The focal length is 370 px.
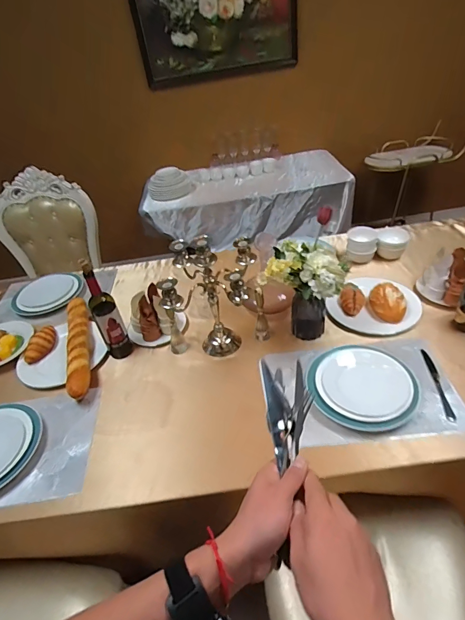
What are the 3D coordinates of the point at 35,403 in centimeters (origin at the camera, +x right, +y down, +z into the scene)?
(-55.5, 26.4, 104.2)

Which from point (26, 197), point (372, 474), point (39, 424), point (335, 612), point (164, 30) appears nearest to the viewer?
point (335, 612)

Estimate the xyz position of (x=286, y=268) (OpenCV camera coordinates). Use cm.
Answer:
(14.3, -10.9, 97.5)

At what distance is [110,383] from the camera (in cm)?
110.5

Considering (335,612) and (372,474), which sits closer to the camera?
(335,612)

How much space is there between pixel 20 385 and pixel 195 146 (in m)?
2.02

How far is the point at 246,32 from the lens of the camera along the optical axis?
2.20 meters

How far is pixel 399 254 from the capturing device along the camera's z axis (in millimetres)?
1413

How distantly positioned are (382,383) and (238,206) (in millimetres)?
1560

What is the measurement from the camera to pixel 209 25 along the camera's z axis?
2.14m

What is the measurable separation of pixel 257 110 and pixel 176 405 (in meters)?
2.25

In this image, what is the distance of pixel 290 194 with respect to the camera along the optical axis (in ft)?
7.21

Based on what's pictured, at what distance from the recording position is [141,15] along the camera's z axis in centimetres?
207.3

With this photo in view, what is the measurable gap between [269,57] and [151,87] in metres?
0.76

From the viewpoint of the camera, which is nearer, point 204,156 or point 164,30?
point 164,30

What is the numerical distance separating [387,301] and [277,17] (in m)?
2.00

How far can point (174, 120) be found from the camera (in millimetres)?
2483

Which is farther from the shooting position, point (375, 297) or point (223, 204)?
point (223, 204)

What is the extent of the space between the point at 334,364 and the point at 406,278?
0.55 meters

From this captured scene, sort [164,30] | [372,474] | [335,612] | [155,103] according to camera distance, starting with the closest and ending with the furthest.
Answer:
[335,612] < [372,474] < [164,30] < [155,103]

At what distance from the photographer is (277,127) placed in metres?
2.63

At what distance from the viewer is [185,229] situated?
2.26 m

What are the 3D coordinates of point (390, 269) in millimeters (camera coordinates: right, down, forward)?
(592, -153, 1381)
